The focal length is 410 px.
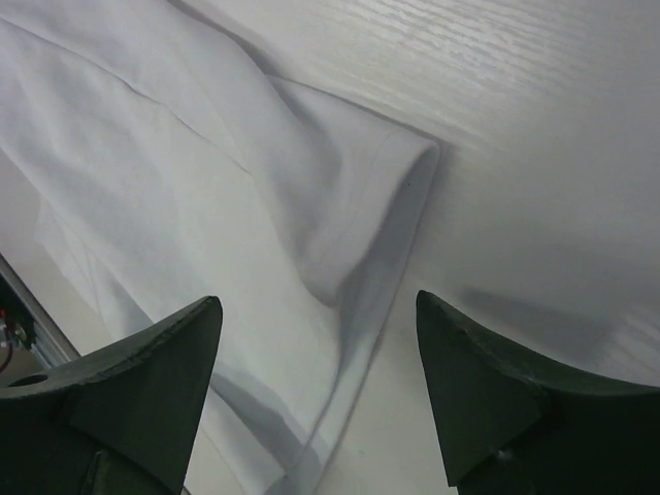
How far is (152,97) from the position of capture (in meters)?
0.24

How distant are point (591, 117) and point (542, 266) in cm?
4.8

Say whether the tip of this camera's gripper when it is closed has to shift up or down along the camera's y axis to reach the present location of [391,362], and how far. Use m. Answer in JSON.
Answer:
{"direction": "down", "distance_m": 0.032}

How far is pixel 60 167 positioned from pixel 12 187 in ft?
0.78

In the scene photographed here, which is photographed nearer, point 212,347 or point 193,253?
point 212,347

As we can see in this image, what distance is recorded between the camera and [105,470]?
74 millimetres

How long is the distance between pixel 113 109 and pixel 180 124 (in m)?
0.07

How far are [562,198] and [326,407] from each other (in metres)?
0.16

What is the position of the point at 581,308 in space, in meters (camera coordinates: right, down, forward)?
(0.082, 0.019, 0.133)

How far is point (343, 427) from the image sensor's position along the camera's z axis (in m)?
0.22

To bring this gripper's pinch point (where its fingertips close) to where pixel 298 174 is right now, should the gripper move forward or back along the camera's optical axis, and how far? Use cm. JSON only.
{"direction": "forward", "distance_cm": 3.7}

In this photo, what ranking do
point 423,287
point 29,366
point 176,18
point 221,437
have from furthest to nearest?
1. point 29,366
2. point 221,437
3. point 176,18
4. point 423,287

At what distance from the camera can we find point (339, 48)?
157mm

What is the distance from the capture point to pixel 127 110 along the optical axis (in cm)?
25.5

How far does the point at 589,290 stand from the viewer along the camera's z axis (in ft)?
0.42

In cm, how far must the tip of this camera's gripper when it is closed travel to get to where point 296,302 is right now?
6.7

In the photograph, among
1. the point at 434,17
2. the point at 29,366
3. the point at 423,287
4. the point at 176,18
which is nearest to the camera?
the point at 434,17

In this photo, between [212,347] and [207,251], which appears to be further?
[207,251]

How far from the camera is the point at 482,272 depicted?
5.88 inches

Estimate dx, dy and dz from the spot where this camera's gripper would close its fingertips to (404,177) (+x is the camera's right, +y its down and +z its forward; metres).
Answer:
(0.033, -0.047, 0.006)

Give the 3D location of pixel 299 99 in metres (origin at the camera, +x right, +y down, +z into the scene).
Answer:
(-0.014, -0.064, 0.174)

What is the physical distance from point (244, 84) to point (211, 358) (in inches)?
4.79

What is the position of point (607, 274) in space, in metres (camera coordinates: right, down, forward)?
(0.086, 0.008, 0.125)

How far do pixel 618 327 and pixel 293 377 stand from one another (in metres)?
0.16

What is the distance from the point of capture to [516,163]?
132mm

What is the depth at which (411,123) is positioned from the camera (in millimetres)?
149

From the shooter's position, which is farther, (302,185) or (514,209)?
(302,185)
